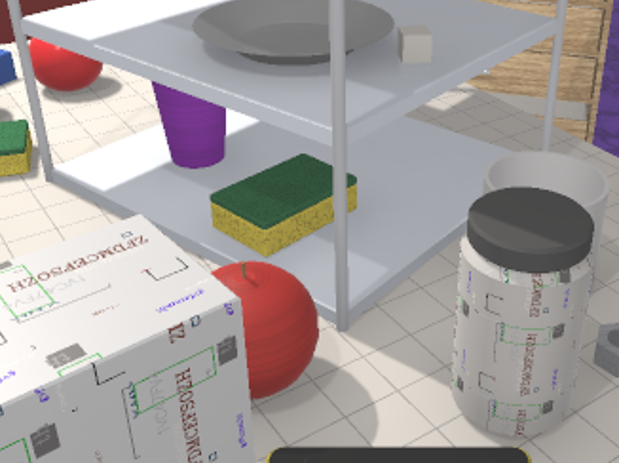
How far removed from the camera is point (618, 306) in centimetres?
55.6

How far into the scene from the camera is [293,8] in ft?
2.118

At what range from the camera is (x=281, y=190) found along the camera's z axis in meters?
0.630

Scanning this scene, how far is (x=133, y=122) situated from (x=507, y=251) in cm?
53.5

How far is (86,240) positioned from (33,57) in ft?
2.139

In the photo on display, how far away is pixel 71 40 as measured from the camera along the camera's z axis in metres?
0.627

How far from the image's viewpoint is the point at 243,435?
28.3 centimetres

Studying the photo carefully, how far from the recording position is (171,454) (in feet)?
0.872

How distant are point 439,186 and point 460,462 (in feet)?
0.978

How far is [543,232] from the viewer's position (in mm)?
405

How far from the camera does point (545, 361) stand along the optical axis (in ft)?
1.398

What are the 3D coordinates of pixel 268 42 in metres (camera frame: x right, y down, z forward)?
(-0.030, -0.138, 0.598)

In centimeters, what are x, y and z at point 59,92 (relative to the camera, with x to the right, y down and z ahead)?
(-26.6, -15.2, 91.4)

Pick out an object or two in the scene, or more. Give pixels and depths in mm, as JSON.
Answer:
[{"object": "sponge", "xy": [280, 203], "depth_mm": 613}, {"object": "jar", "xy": [521, 308], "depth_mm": 408}]
